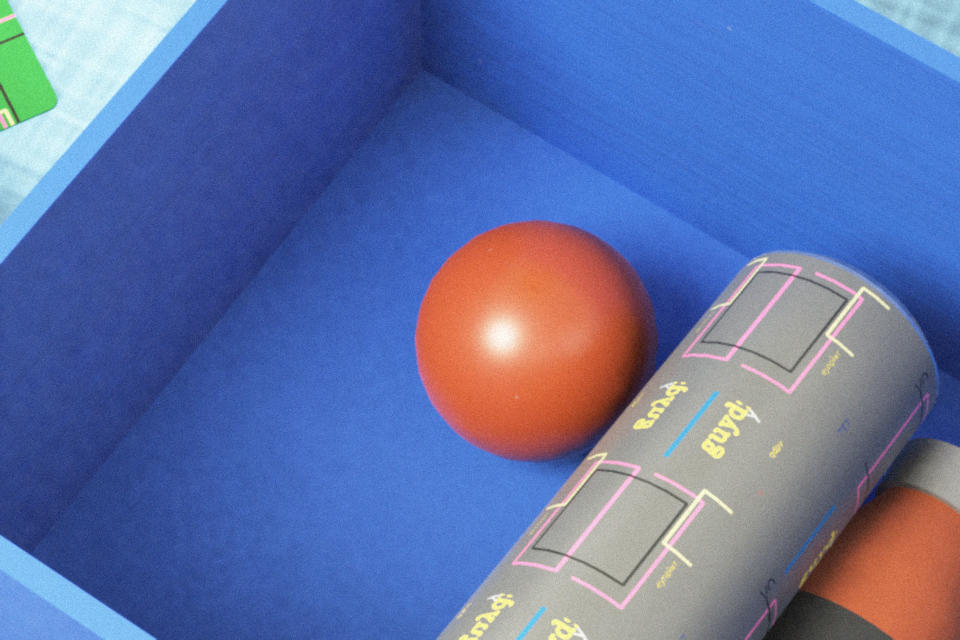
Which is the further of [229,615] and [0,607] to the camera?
[229,615]

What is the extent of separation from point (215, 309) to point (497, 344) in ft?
0.288

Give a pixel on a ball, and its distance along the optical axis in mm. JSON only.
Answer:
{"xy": [535, 340], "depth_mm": 571}

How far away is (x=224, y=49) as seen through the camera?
21.58 inches

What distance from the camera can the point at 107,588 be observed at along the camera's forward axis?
0.601 m

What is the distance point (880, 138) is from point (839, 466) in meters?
0.075

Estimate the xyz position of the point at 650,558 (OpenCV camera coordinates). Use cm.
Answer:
(3.4, 4.8, 51.4)

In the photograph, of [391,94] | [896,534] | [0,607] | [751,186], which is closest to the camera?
[0,607]

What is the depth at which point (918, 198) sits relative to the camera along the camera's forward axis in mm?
572

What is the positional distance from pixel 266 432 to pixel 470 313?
0.072 m

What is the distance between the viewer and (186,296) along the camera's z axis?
605 millimetres

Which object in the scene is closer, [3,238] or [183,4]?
[3,238]

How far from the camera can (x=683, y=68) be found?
0.588 meters

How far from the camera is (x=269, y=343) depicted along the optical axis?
0.630 meters

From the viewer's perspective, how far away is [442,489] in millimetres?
613

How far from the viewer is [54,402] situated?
1.867 ft

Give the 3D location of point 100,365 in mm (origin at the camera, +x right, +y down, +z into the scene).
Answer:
(-86, 10, 581)

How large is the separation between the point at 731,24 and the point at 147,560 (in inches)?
7.32
